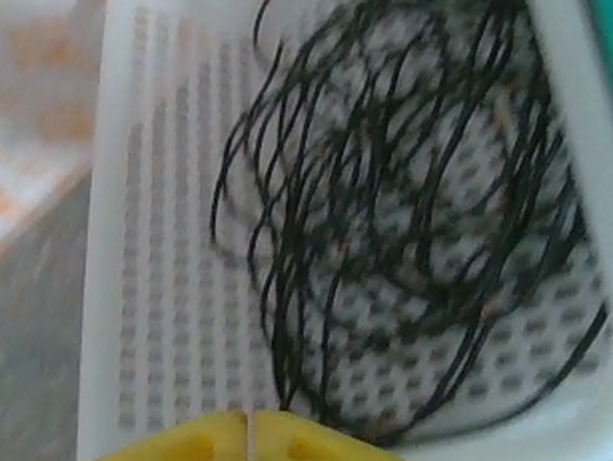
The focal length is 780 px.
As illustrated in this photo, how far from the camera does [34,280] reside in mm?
681

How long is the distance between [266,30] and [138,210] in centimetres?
15.8

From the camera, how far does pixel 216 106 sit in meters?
0.460

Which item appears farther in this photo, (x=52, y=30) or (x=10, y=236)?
(x=10, y=236)

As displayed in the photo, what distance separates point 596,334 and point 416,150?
0.127 meters

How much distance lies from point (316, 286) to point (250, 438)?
0.317 metres

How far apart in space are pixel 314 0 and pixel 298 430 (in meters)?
0.420

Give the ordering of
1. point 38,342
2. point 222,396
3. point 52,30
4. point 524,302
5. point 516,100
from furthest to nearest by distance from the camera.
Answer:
point 38,342, point 52,30, point 222,396, point 516,100, point 524,302

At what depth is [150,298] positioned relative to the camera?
0.395 m

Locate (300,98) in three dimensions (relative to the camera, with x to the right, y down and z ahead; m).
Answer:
(-0.004, -0.077, 0.450)

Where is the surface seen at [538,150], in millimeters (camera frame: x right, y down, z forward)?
(95, -33, 326)

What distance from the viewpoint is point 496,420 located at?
1.071 ft

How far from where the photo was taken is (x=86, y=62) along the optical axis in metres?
0.580

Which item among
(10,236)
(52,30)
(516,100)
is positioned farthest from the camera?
(10,236)

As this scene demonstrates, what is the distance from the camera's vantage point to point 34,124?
2.080 feet

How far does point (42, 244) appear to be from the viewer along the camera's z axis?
2.261 ft

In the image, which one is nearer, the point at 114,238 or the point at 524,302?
the point at 524,302

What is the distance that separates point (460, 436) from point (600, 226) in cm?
16.1

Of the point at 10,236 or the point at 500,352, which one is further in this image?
the point at 10,236

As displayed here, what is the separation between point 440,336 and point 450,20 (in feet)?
0.505

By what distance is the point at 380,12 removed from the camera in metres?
0.417

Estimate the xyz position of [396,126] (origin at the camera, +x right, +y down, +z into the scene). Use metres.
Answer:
(0.045, -0.053, 0.394)

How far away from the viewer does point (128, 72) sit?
439 millimetres
